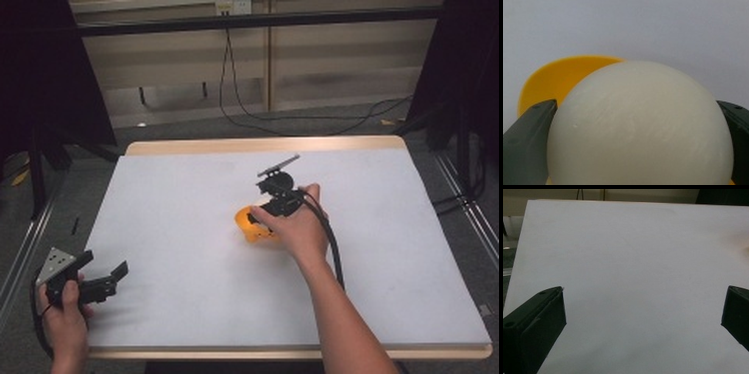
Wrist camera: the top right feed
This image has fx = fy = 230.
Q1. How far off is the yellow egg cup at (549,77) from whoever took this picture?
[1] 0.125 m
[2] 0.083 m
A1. [1]

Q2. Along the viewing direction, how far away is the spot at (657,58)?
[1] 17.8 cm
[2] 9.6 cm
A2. [1]

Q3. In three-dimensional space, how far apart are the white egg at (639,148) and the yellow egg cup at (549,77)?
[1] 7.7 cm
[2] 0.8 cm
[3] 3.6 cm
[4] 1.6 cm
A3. [1]

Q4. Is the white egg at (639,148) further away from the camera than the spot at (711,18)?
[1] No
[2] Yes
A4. [1]

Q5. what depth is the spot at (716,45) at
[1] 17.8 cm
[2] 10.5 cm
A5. [1]

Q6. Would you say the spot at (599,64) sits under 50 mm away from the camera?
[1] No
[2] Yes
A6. [1]

